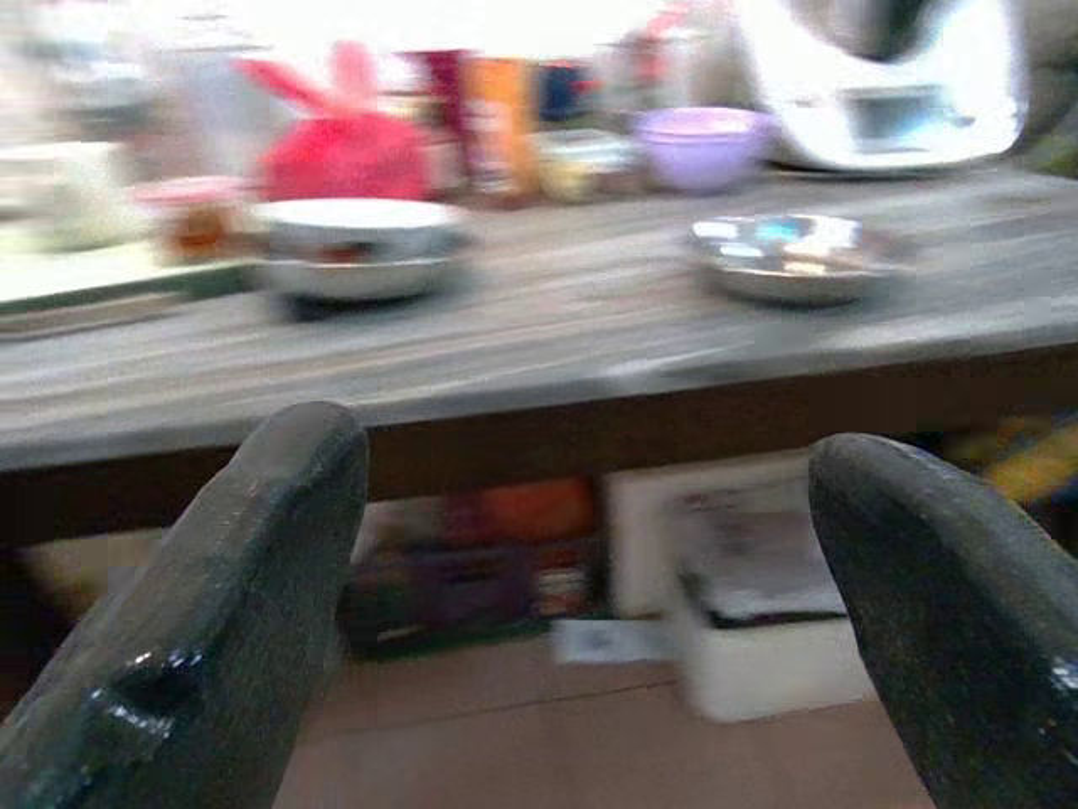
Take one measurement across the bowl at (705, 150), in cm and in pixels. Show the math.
Physical size ~ 13.4 cm
Edges: (644, 150), (767, 150)
Apparent size = 767 - 644 = 123 px
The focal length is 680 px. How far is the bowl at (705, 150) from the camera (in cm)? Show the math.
Distance = focal length * physical size / apparent size = 680 * 13.4 / 123 = 74.1 cm
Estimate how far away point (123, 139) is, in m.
0.789
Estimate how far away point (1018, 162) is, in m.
0.786
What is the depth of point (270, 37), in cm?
85.6
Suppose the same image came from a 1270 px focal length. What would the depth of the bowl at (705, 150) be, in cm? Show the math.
Distance = focal length * physical size / apparent size = 1270 * 13.4 / 123 = 138.4 cm
